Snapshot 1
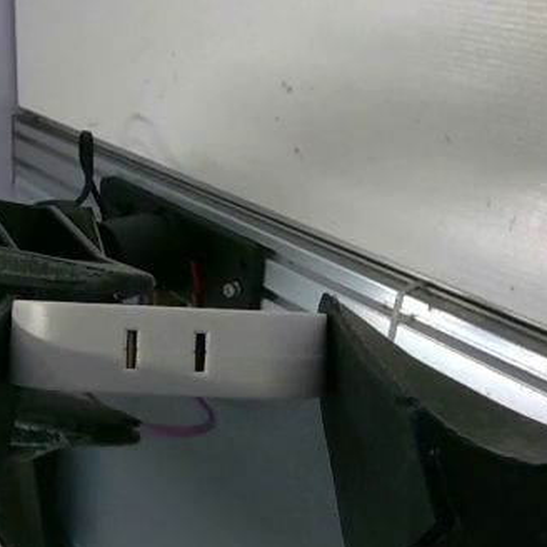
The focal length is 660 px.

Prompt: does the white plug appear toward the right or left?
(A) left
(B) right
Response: (A)

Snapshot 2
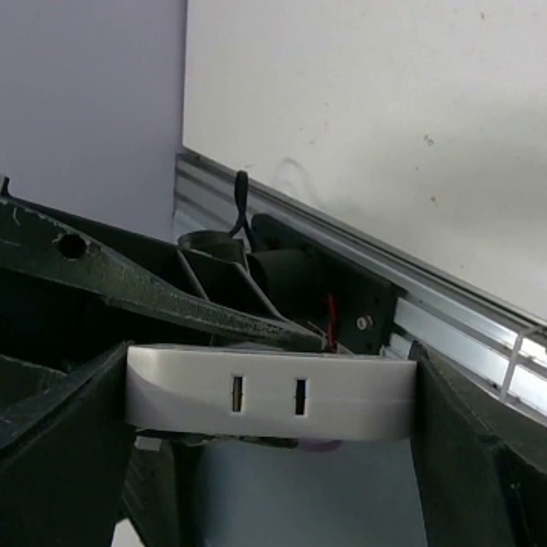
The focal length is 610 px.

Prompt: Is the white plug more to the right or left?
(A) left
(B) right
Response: (B)

